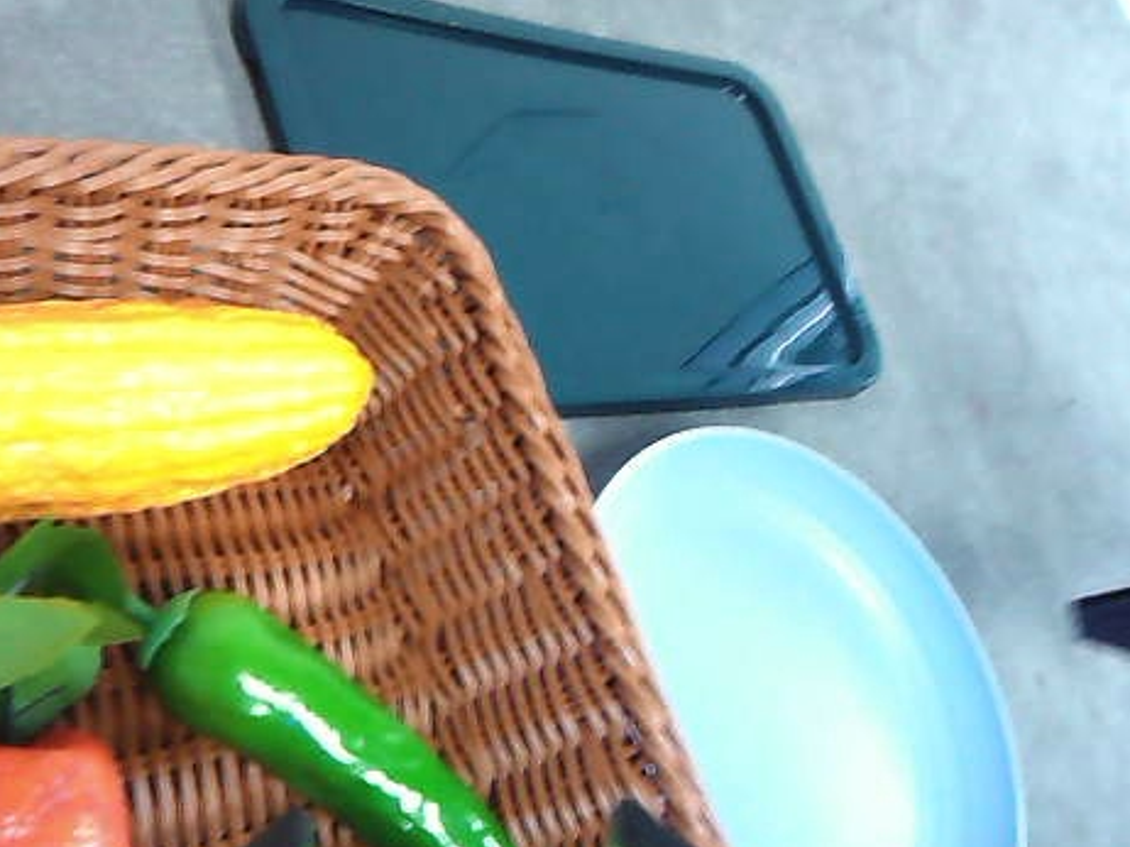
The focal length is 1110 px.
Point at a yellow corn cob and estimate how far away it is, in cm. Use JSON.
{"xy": [18, 410], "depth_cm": 21.8}
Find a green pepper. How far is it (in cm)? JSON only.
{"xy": [226, 664], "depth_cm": 24.1}
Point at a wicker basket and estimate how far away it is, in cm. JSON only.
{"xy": [431, 549], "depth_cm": 30.3}
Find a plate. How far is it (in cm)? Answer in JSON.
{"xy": [813, 642], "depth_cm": 41.4}
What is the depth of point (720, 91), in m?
0.514
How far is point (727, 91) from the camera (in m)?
0.518
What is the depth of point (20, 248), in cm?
24.9
